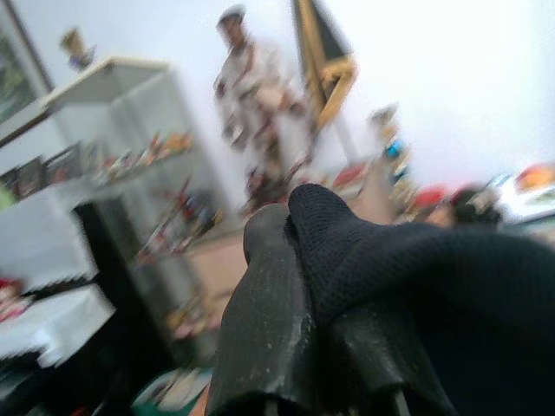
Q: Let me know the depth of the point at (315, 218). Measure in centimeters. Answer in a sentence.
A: The distance between the lens and the point at (315, 218) is 7.8 centimeters.
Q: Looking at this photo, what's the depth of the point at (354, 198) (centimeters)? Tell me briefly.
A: The point at (354, 198) is at a depth of 82.7 centimeters.
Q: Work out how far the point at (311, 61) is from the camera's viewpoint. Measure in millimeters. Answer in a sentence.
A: From where the picture was taken, the point at (311, 61) is about 1156 millimeters away.
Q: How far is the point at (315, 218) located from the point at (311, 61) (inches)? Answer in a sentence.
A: The segment joining the point at (315, 218) and the point at (311, 61) has a length of 46.6 inches.
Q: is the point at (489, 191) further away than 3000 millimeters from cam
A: Nope
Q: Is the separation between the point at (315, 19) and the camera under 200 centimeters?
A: Yep
